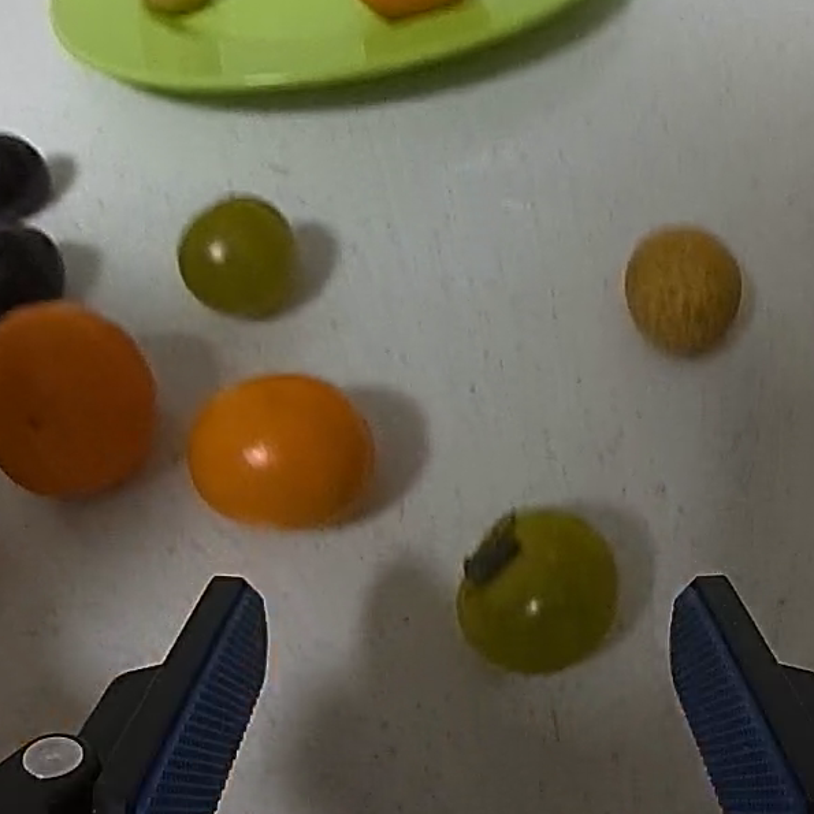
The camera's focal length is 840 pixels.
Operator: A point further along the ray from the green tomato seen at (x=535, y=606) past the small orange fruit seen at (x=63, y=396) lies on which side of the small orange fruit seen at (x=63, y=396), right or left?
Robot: left
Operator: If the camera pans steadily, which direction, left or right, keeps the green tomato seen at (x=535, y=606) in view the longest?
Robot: right
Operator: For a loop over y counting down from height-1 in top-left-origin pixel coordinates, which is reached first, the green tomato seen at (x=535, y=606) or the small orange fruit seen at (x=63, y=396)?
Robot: the green tomato
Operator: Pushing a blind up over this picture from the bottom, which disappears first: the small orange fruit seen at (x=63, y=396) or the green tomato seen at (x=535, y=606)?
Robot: the green tomato
